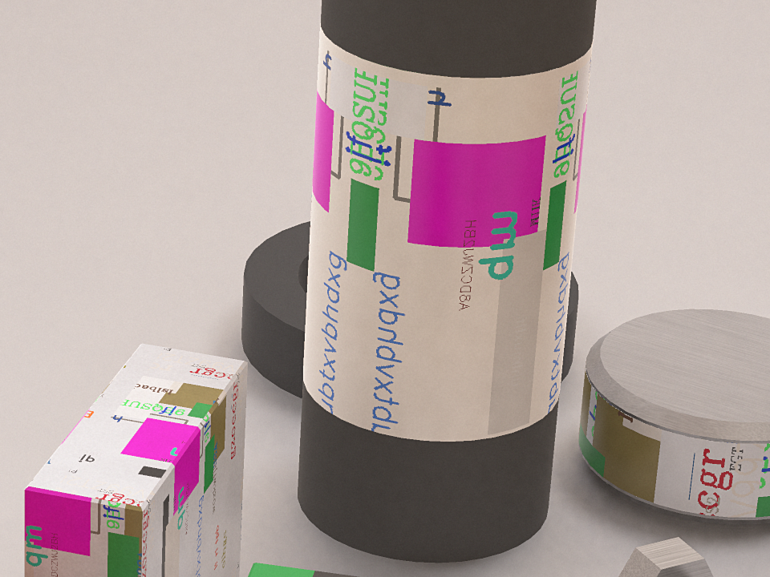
### please estimate depth for point column 288, row 107
(in inches) A rough figure will do.
43

### Less than 20 in between the lens and point column 548, row 142?
No.

### Point column 560, row 75 and point column 304, row 273: which one is nearer to the camera?
point column 560, row 75

### how far apart point column 288, row 107 and point column 548, row 142
(in inches) A rough figure will do.
15

### the depth at point column 115, row 441? (in inches) A rough figure will do.
27

### Can you tell how far point column 661, row 42 is from the camera? (in inches) A rough figure will do.
47

### What depth does the camera see point column 435, row 252 at? (in inches) A rough figure will do.
29

### What is the Euclidean distance between point column 661, row 42 and point column 435, row 252? (in inches) A rough figure will do.
19

